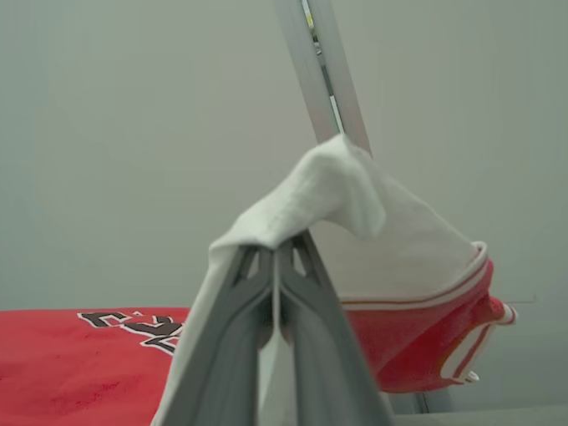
Give me the depth of point [207, 163]. In centimeters, please.

67.6

Give me the depth of point [189, 80]. In centimeters, please.

64.2

Give me the depth of point [431, 22]. In centimeters, please.

53.7

